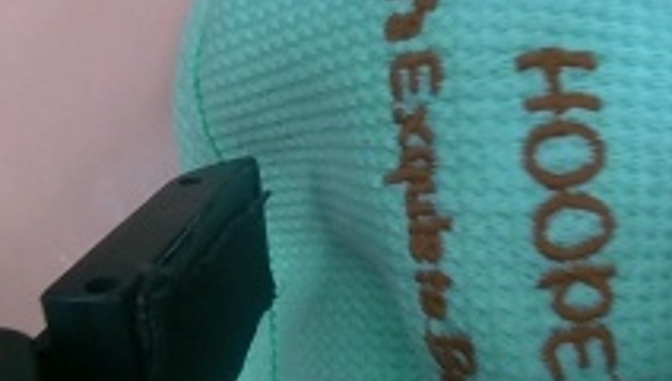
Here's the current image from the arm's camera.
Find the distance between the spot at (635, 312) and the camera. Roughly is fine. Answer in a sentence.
From the viewpoint of this photo, the spot at (635, 312) is 7 centimeters away.

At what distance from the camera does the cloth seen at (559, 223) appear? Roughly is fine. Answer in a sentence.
The cloth seen at (559, 223) lies at roughly 7 centimeters from the camera.

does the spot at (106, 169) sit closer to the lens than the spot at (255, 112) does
no

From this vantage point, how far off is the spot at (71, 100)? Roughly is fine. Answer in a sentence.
The spot at (71, 100) appears at a camera distance of 16 centimeters.

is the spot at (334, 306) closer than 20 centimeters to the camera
yes

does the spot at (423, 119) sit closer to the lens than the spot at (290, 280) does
yes

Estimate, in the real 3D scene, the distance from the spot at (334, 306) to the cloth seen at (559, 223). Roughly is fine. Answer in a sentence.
distance from the spot at (334, 306) to the cloth seen at (559, 223) is roughly 4 centimeters

